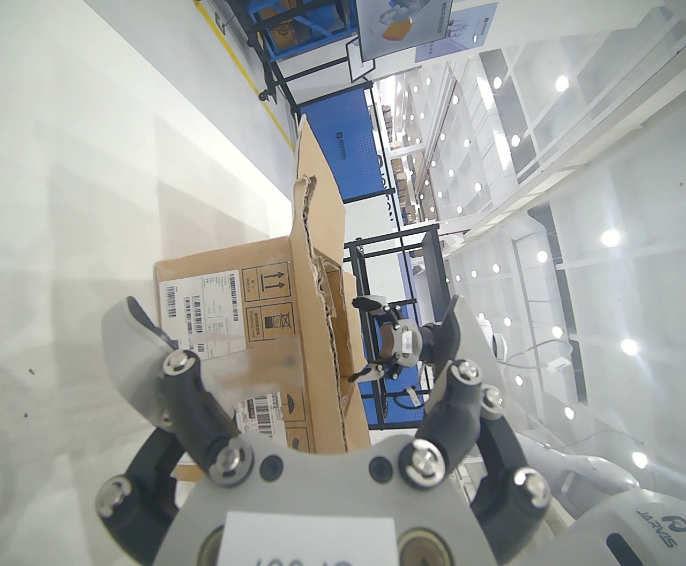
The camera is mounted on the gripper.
[INFO] depth at the box wall located at [231, 300] (meters): 0.25
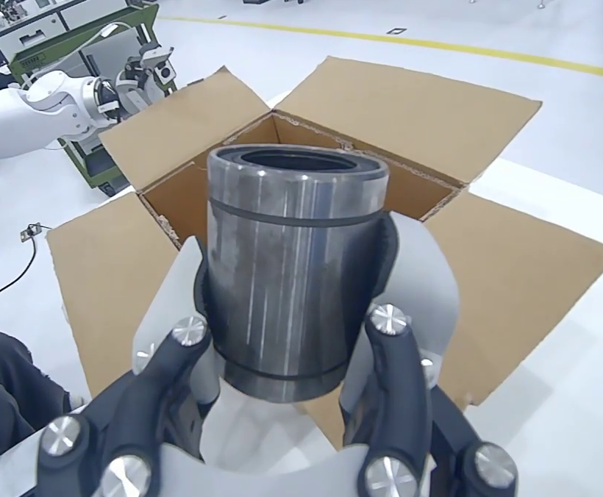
[INFO] depth at the cylinder located at [296, 212] (meters): 0.08
